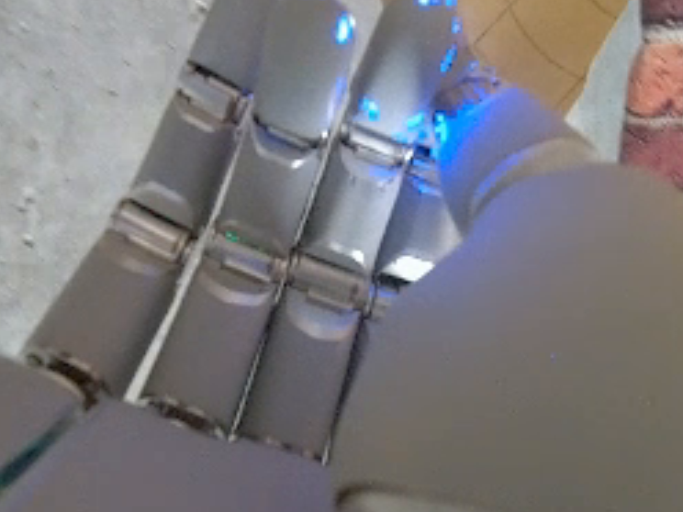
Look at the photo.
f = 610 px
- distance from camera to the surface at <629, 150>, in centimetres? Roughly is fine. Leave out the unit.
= 60
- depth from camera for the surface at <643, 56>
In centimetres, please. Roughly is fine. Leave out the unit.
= 57
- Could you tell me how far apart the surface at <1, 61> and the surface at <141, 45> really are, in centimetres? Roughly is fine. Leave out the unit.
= 7
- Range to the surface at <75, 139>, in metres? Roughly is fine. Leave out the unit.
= 0.32
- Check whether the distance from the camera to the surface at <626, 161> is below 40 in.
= yep
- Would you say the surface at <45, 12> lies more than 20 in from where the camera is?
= nope
